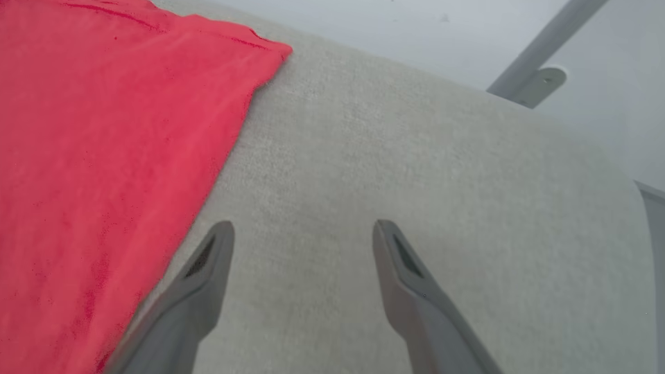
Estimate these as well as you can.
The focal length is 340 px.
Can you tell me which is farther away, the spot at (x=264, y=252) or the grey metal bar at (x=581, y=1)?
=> the grey metal bar at (x=581, y=1)
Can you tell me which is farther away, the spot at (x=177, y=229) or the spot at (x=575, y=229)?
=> the spot at (x=575, y=229)
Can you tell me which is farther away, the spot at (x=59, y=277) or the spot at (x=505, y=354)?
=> the spot at (x=505, y=354)
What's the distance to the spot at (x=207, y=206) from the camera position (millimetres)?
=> 233 mm
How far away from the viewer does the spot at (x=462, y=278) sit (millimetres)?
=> 264 mm
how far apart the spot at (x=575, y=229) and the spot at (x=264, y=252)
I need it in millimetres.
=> 264 mm
